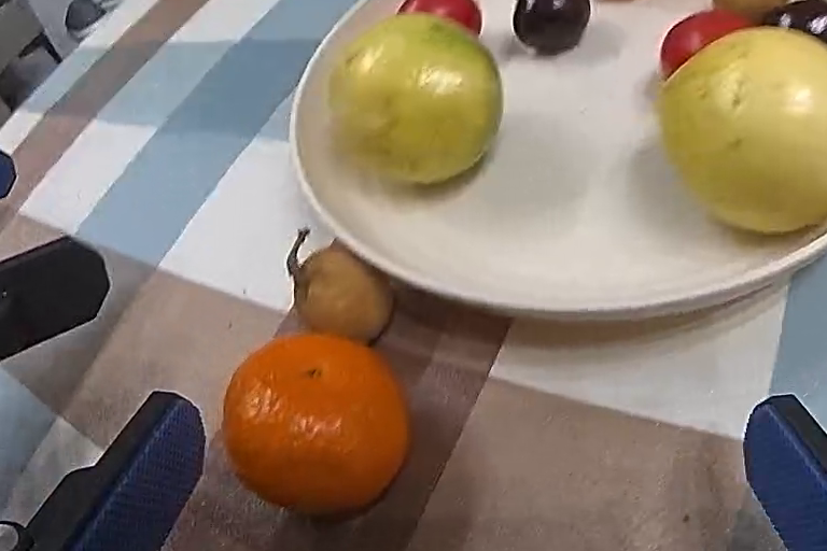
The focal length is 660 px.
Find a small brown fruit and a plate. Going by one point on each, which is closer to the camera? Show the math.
Small brown fruit: pixel (342, 294), depth: about 15.8 cm
Plate: pixel (576, 221), depth: about 17.8 cm
Comparison: 15.8 < 17.8
Closer: small brown fruit
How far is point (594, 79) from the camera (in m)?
0.215
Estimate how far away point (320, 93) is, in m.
0.217
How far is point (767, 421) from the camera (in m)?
0.103
